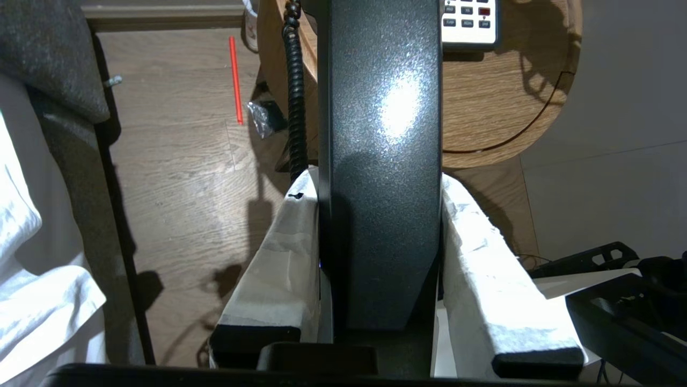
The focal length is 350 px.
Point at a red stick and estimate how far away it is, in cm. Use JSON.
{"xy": [235, 81], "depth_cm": 90.1}
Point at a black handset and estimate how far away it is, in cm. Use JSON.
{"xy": [380, 107], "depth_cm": 8.9}
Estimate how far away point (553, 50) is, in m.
0.454
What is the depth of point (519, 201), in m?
1.152
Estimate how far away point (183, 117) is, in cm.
85.2
